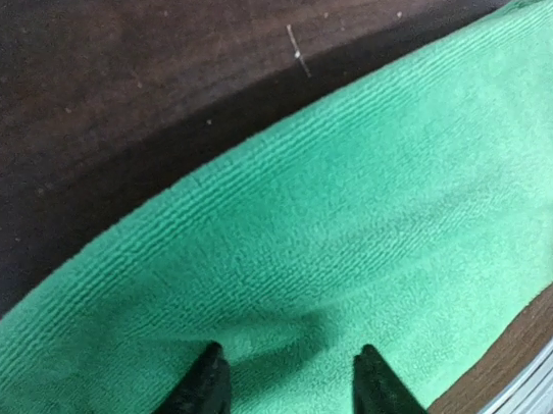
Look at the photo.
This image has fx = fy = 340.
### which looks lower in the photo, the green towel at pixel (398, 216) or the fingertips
The fingertips are lower in the photo.

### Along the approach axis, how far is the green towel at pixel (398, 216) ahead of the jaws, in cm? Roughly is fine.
Roughly 3cm ahead of the tips.

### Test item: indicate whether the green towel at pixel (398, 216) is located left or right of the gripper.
right

